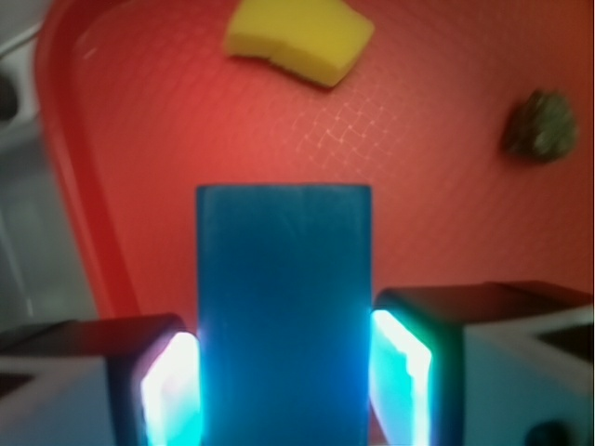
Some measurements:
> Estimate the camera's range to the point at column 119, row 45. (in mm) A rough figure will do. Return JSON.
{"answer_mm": 153}
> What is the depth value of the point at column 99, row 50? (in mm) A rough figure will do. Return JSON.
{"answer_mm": 154}
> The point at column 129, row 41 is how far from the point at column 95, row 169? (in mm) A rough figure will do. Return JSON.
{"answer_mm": 71}
